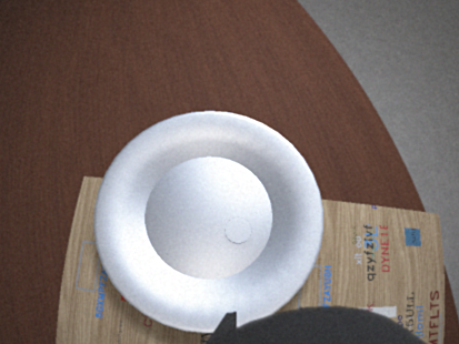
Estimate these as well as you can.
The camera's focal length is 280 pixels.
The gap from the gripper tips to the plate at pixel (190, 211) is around 14.0 cm.
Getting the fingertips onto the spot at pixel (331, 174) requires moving 8.4 cm right, 8.9 cm up and 14.5 cm forward.
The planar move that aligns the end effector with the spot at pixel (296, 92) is 5.6 cm right and 19.4 cm up.
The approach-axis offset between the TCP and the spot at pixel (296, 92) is 17.8 cm.
